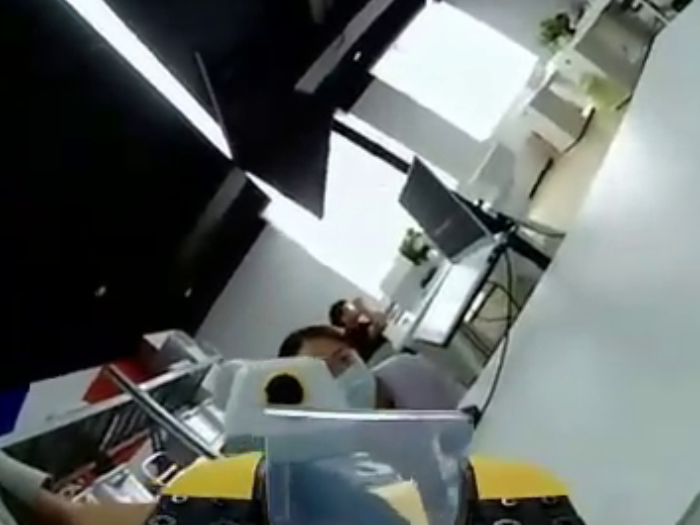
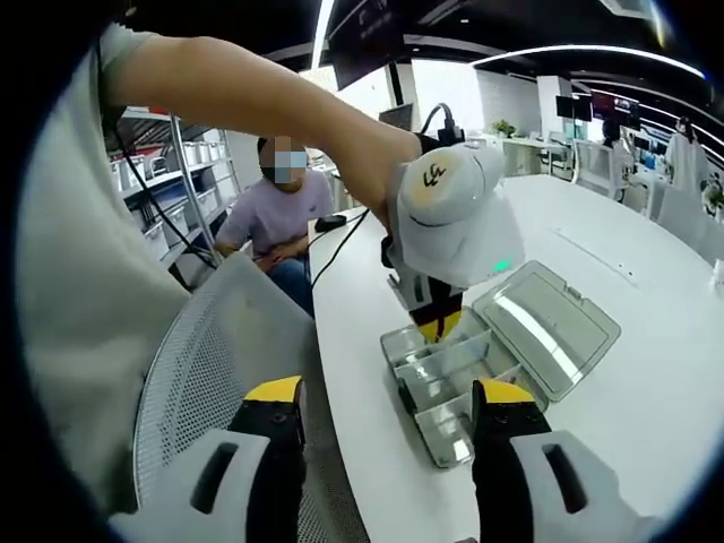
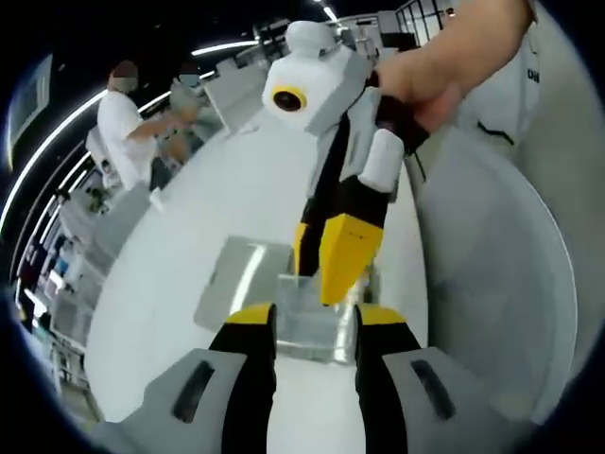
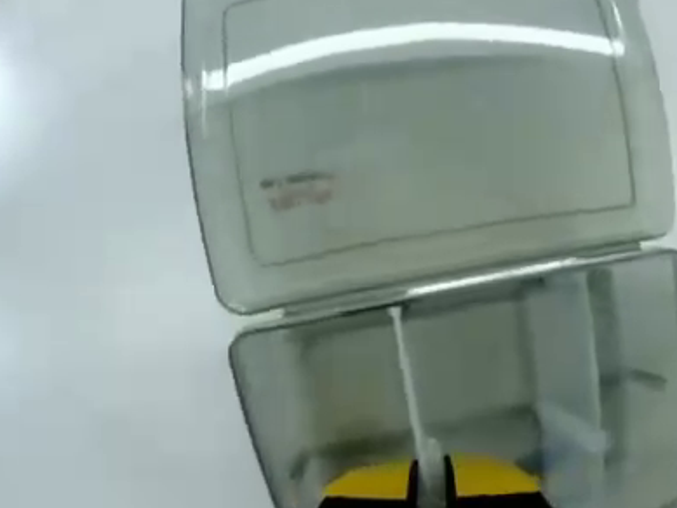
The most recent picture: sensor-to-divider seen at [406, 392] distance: 0.5 ft
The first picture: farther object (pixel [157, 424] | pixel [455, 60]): Pixel [455, 60]
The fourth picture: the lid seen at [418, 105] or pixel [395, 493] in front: Pixel [395, 493]
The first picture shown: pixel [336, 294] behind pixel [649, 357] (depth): 13.2 ft
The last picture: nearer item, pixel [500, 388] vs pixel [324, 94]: Pixel [324, 94]
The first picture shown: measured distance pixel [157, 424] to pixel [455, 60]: 15.6 ft
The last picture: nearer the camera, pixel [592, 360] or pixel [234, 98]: Pixel [234, 98]
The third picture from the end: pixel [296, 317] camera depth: 1.2 ft
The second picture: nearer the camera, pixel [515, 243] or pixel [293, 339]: Pixel [515, 243]
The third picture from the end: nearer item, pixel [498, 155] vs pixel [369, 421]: Pixel [498, 155]
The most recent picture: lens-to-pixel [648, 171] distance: 0.3 ft
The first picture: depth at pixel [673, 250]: 1.3 ft
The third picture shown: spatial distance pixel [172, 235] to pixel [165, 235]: 0.2 ft
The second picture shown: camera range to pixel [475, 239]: 0.3 ft
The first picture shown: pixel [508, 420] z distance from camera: 1.8 ft
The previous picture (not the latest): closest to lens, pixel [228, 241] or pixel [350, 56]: Pixel [350, 56]
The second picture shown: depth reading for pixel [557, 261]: 1.3 ft
